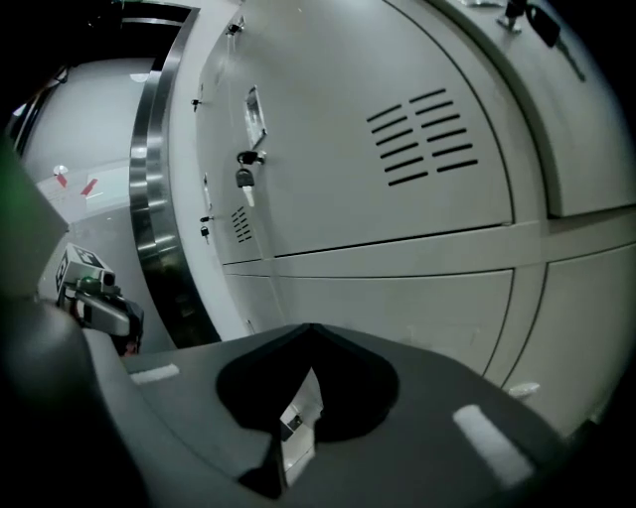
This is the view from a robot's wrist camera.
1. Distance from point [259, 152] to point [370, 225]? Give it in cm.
~18.2 centimeters.
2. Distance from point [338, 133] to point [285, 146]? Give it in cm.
~7.1 centimeters.
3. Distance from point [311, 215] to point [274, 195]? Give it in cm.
~6.7 centimeters.
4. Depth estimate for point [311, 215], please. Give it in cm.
~15.9 centimeters.
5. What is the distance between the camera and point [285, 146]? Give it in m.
~0.153 meters.
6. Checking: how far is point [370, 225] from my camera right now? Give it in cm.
~12.3 centimeters.
